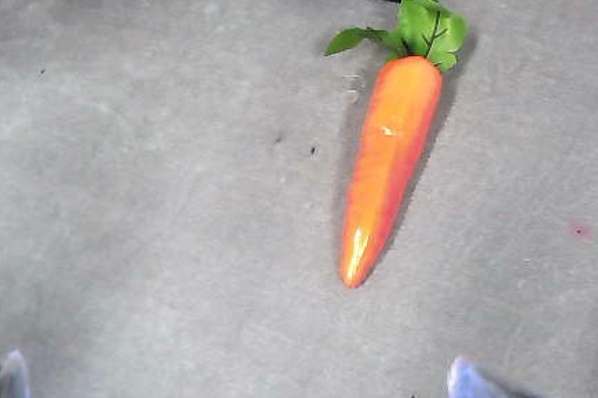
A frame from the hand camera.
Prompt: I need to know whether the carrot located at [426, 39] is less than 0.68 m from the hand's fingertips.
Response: Yes

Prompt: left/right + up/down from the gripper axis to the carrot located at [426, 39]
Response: Right 0.112 m and up 0.059 m

